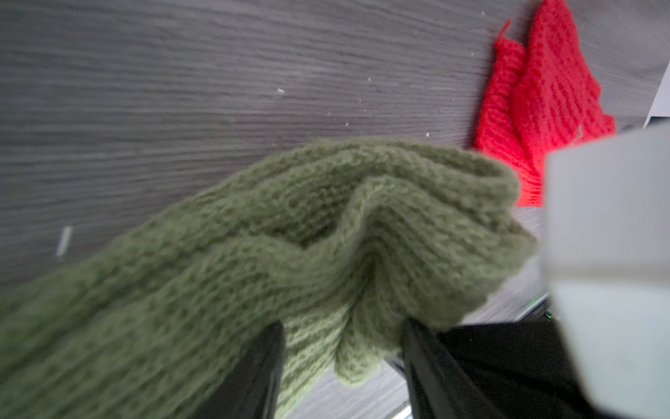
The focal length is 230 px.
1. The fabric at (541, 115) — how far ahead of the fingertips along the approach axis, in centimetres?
10.3 centimetres
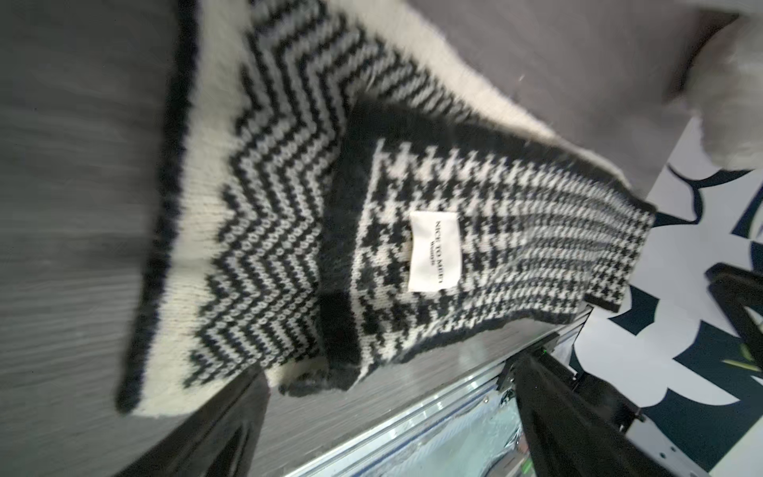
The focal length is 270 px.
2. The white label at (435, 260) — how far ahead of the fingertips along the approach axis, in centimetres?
8.7 centimetres
